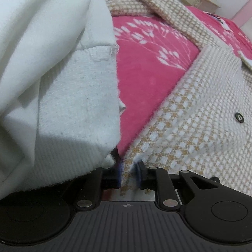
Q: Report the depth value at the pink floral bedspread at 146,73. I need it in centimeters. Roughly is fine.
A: 20 centimeters
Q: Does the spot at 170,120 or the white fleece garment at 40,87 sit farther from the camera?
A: the spot at 170,120
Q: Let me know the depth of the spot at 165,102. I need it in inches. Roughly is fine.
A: 7 inches
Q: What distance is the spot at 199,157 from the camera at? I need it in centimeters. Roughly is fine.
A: 17 centimeters
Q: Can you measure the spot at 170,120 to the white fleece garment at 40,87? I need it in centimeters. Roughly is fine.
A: 15 centimeters
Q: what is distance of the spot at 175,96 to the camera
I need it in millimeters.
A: 186 millimeters
